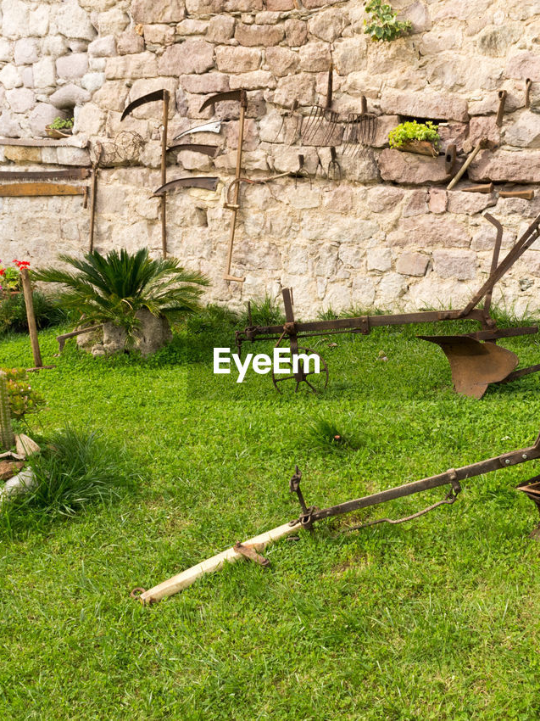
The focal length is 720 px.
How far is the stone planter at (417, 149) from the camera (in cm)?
625.8
